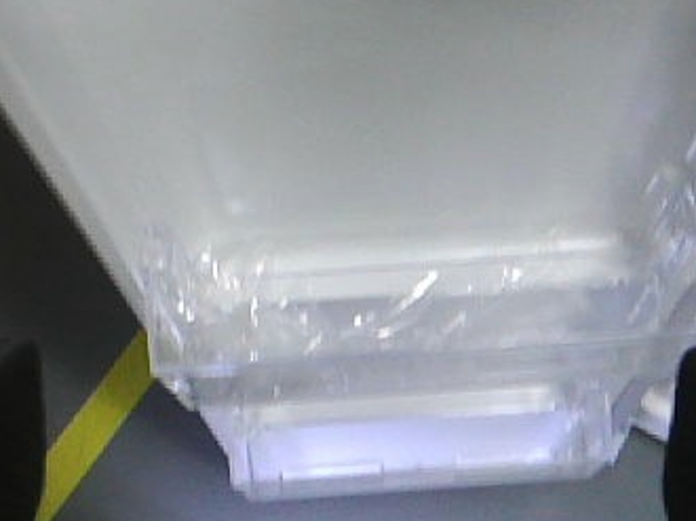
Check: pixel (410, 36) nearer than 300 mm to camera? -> No
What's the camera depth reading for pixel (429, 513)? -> 1227 mm
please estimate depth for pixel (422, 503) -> 1230 mm
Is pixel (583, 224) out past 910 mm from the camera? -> No
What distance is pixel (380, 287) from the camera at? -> 579 mm
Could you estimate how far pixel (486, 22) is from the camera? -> 429 mm
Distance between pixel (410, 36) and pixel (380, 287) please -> 181 mm
